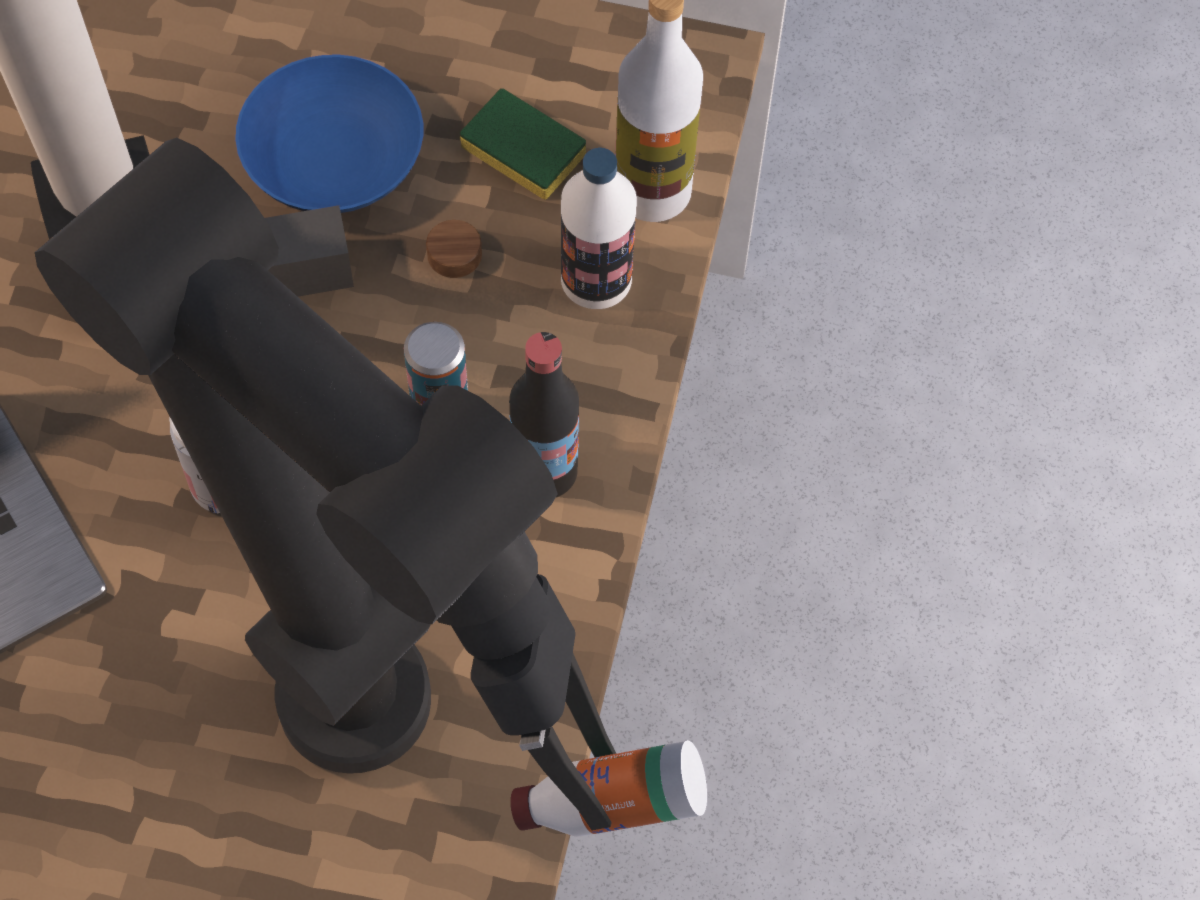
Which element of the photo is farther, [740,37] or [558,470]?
[740,37]

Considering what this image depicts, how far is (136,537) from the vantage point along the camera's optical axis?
6.432ft

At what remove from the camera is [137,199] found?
1.312m

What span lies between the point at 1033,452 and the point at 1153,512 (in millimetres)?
161

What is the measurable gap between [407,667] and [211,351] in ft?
2.008

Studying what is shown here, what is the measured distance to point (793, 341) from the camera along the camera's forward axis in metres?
2.755

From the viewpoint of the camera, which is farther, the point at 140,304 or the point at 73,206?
the point at 73,206

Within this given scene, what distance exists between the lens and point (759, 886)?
2447mm

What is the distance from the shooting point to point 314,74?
84.58 inches

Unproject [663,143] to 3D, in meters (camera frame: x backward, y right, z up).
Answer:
(-1.996, 0.058, 0.280)

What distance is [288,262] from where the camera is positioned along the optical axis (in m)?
2.017

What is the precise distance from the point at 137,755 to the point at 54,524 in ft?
0.754

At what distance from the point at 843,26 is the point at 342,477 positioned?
5.983ft

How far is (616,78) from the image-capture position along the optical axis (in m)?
2.190

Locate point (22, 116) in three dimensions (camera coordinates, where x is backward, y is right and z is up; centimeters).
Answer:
(-171.7, -45.4, 26.2)

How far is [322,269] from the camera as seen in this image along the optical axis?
80.26 inches
